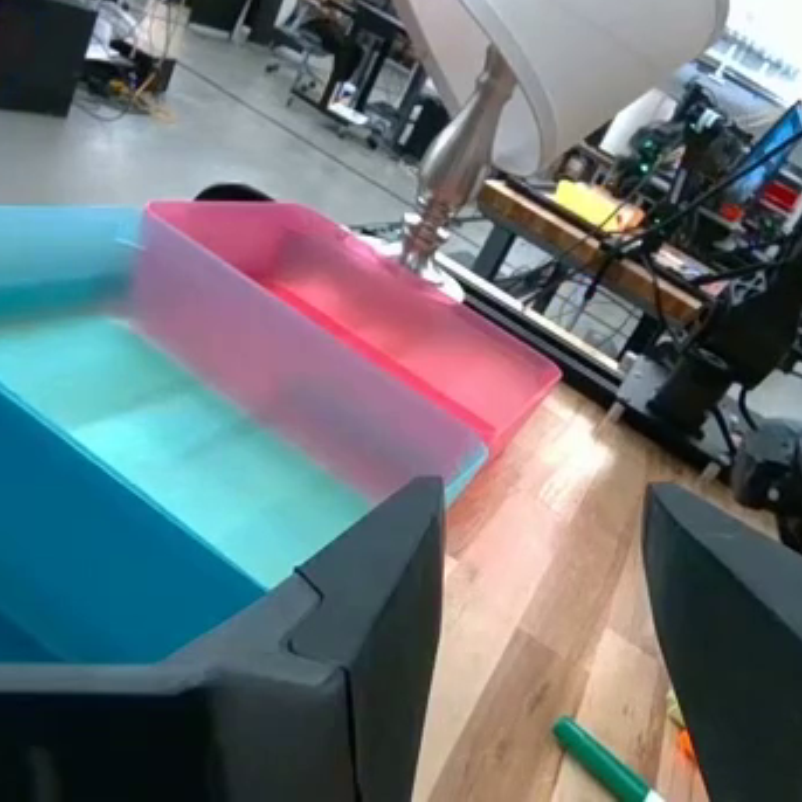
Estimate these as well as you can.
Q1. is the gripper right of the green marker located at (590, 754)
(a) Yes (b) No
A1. b

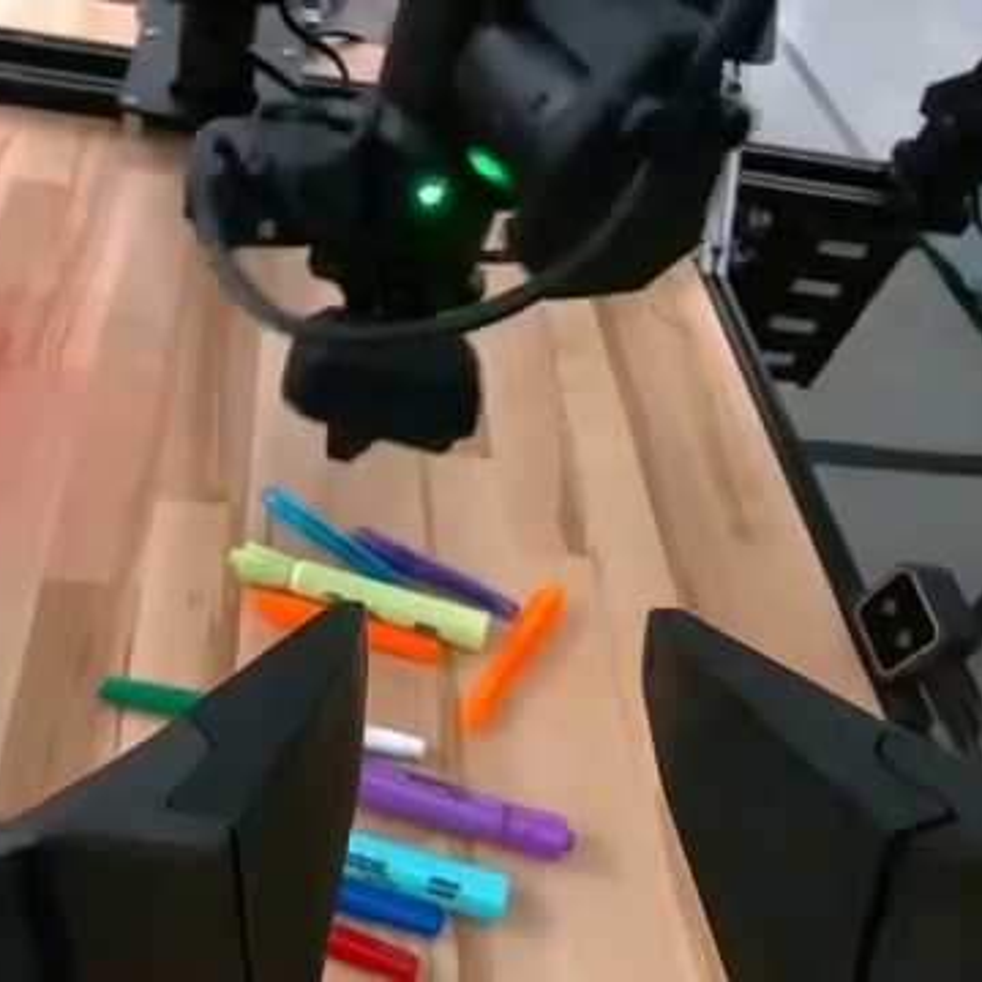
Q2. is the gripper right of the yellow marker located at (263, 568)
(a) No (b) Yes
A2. b

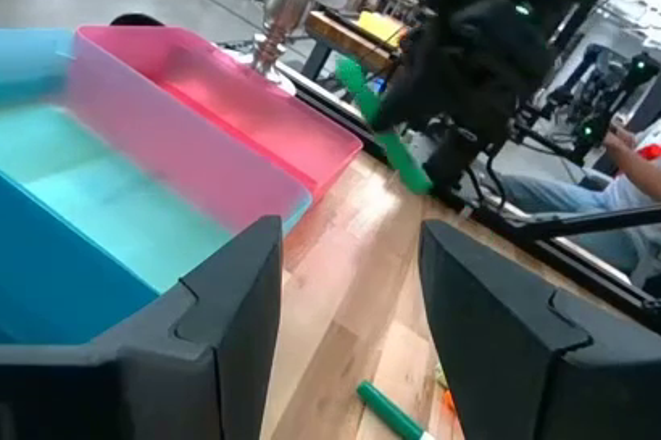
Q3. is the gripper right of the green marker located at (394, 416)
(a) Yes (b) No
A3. b

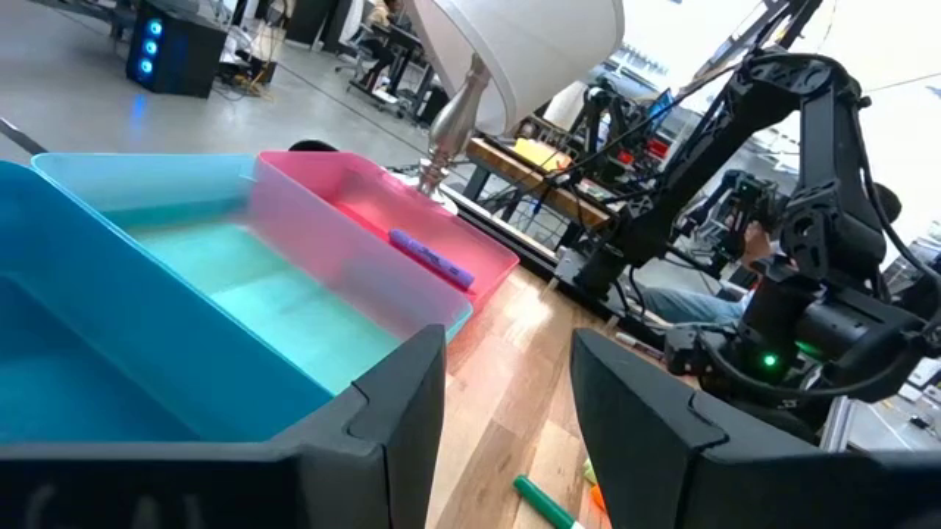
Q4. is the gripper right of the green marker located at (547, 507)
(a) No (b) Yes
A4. a

